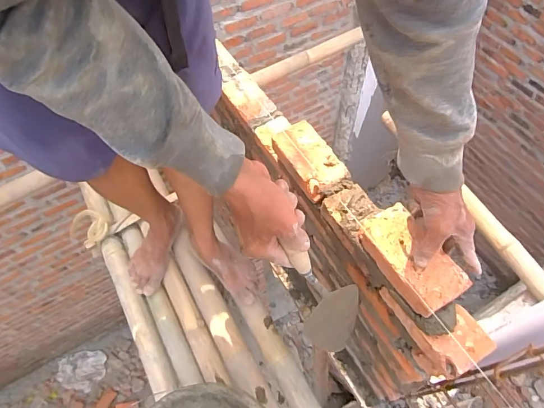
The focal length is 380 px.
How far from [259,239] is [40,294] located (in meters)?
2.567

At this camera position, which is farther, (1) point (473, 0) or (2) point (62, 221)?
(2) point (62, 221)

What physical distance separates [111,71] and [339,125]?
8.598 ft

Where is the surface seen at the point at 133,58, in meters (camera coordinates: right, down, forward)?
(-0.117, -0.124, 0.319)

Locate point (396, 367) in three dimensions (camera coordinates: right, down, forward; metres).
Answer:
(0.239, 0.314, 0.719)

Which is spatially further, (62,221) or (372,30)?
(62,221)

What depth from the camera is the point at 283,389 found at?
861 millimetres

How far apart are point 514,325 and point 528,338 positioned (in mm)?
46

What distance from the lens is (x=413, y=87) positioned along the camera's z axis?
0.387 meters

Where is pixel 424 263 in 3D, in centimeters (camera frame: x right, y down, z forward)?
(20.7, 8.1, 51.0)

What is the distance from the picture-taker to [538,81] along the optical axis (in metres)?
2.354

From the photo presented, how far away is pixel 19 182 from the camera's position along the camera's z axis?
1.316 metres

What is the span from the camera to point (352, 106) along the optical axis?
2.690 metres

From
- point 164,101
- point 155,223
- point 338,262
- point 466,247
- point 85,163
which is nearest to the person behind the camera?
point 164,101

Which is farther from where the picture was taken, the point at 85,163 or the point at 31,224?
the point at 31,224

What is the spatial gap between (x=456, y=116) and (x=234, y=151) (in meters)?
0.243

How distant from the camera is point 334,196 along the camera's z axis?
0.660m

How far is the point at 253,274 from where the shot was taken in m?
0.990

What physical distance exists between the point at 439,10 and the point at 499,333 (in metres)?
0.557

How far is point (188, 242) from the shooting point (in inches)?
40.87

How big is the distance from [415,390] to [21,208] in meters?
1.803

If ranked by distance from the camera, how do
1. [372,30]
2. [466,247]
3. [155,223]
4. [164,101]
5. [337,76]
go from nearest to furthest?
[164,101] < [372,30] < [466,247] < [155,223] < [337,76]

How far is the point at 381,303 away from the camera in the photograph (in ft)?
2.087
